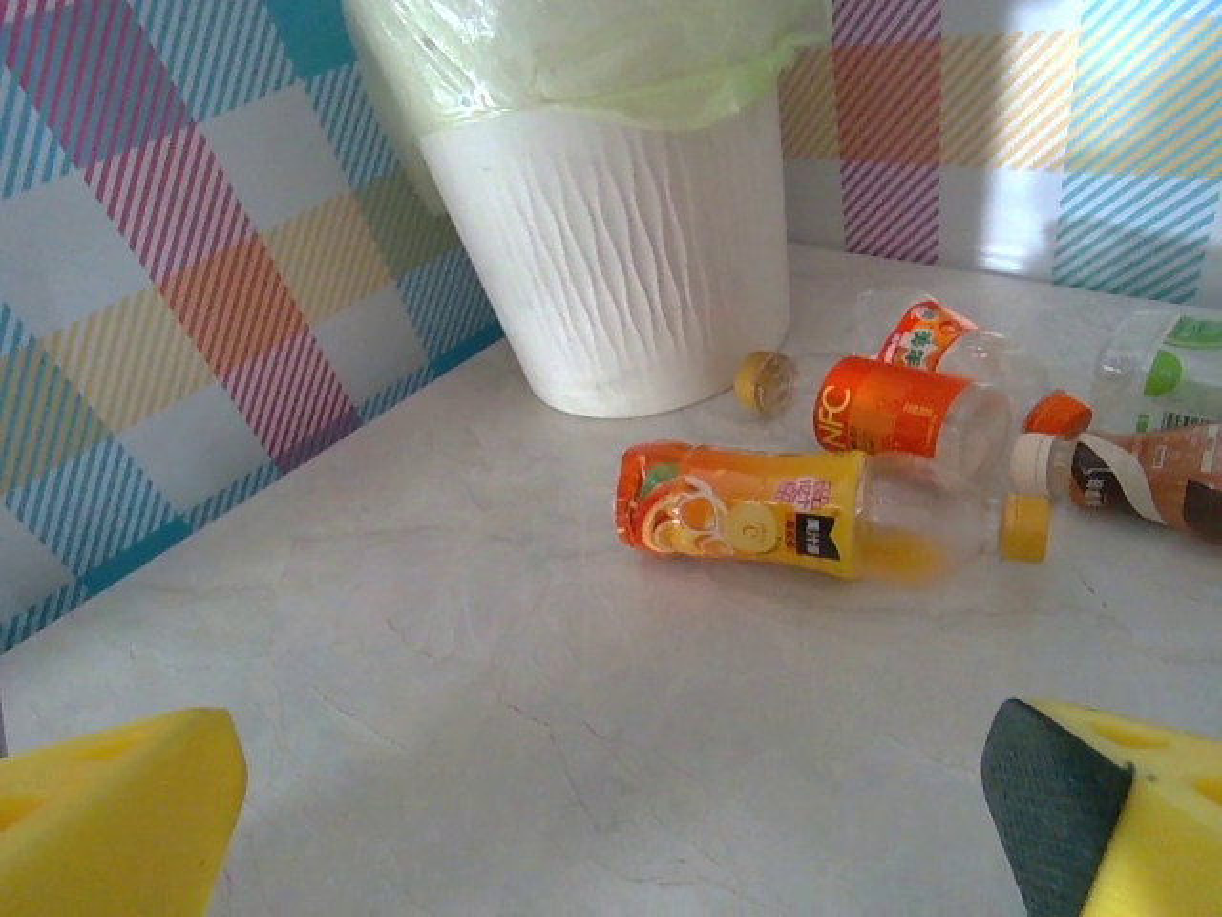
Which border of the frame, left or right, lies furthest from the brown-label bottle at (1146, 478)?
Left.
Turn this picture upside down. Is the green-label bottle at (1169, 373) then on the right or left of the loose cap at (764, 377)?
Left.
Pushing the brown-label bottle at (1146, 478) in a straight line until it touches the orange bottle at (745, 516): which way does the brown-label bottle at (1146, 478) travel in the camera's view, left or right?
Left.
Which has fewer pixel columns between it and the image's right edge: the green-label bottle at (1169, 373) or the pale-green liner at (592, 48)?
The green-label bottle.
